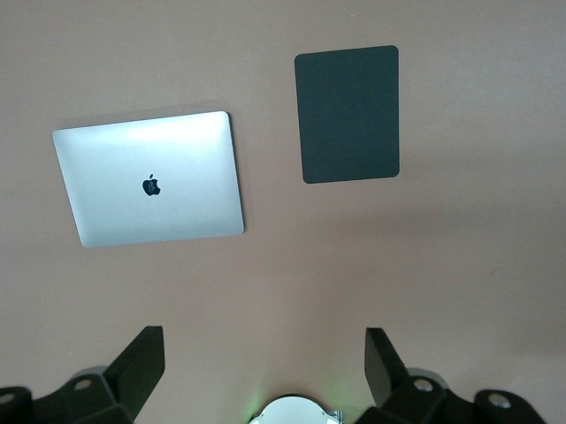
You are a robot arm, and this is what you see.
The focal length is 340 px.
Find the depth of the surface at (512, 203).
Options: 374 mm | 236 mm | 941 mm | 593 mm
593 mm

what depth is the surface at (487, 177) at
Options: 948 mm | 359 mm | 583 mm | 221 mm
583 mm

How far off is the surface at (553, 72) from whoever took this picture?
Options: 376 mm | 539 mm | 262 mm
539 mm

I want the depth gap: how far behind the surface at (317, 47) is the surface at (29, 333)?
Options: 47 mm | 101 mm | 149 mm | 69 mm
149 mm

